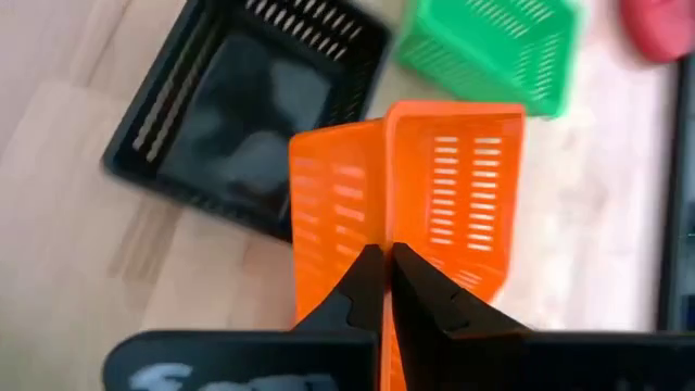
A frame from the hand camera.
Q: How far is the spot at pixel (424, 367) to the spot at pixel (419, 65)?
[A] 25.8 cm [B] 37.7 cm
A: [A]
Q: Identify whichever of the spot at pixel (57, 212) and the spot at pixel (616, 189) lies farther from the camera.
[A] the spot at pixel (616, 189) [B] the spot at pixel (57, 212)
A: [A]
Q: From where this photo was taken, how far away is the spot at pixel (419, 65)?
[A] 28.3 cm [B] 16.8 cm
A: [A]
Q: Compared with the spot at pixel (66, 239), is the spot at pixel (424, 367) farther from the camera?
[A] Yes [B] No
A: [B]
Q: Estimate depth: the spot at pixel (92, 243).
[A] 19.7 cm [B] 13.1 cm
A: [A]
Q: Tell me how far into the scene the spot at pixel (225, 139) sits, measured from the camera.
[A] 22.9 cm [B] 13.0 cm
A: [A]
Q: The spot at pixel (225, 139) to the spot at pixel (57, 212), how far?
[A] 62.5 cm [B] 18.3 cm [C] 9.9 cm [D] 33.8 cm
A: [C]
